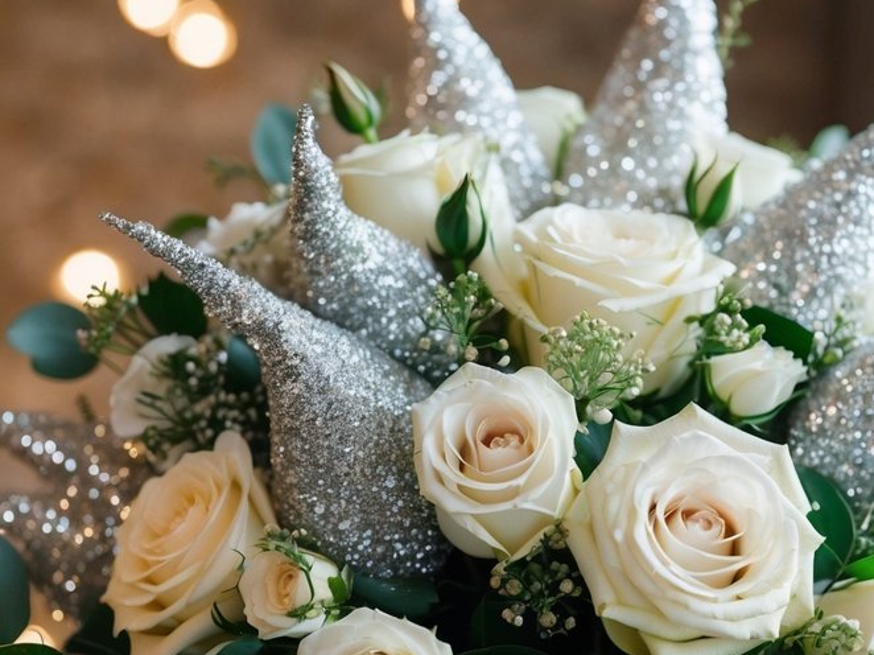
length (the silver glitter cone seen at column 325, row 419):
14.1 cm
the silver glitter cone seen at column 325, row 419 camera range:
69.6 cm
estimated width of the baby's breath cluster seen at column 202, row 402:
4.4 cm
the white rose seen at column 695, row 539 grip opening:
7.4 cm
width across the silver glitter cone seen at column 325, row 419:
5.1 cm
